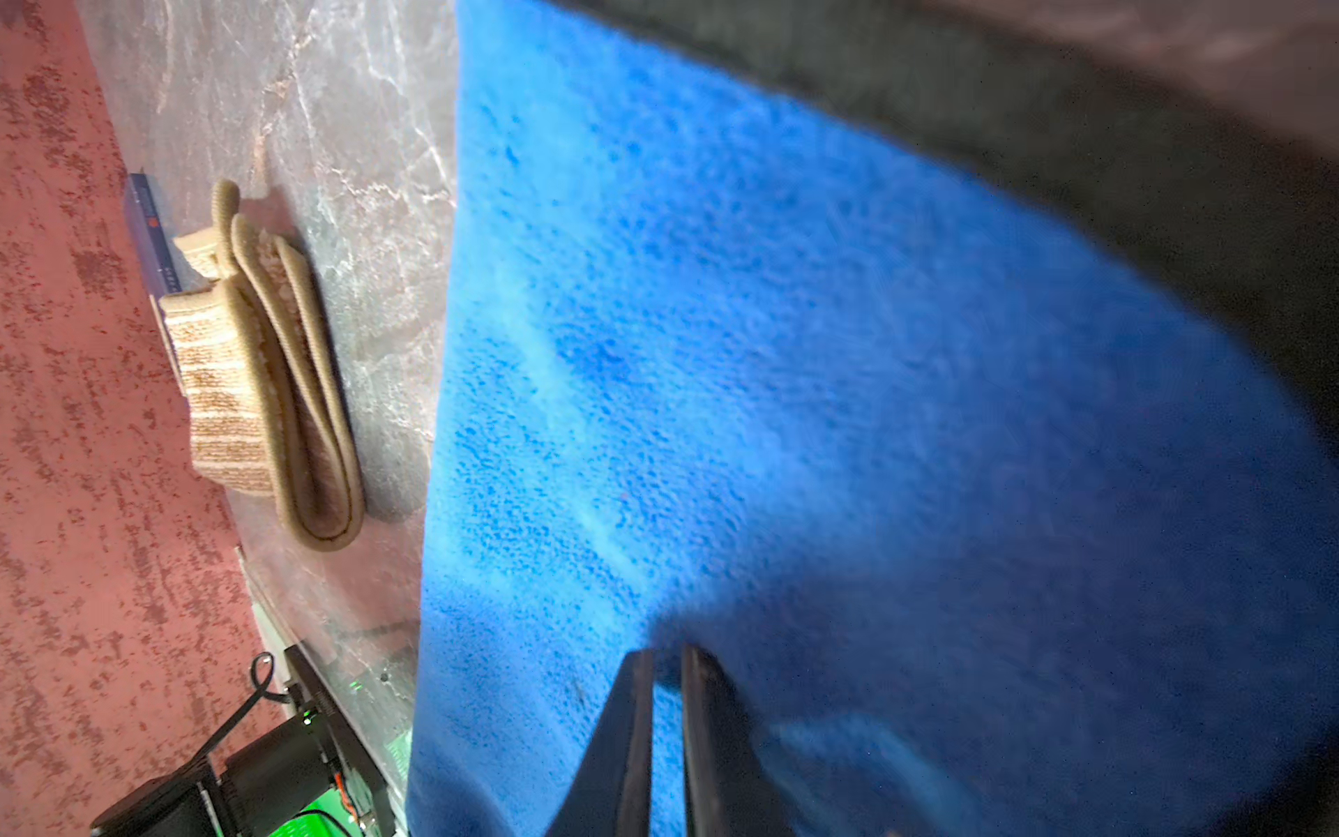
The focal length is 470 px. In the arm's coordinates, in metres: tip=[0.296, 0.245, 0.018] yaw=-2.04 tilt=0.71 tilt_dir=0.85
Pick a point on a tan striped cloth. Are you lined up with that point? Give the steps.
Tan striped cloth: at (272, 440)
Going straight down, the gripper lands at: (671, 672)
Error right in the picture ≈ -0.193 m
Error up in the picture ≈ 0.009 m
Picture right, in the arm's axes = (cos(yaw), sin(yaw)) = (cos(-2.04), sin(-2.04)) = (-0.452, -0.892)
Picture up, in the arm's axes = (-sin(yaw), cos(yaw)) = (0.892, -0.452)
Move = error right × picture right + error up × picture up = -0.193 × (-0.452, -0.892) + 0.009 × (0.892, -0.452) = (0.095, 0.168) m
Goal = tip + move = (0.296, 0.245) + (0.095, 0.168) = (0.391, 0.413) m
Length of the move = √(0.095² + 0.168²) = 0.193 m
Lined up (within 0.02 m)? 0.193 ≥ 0.02, so no
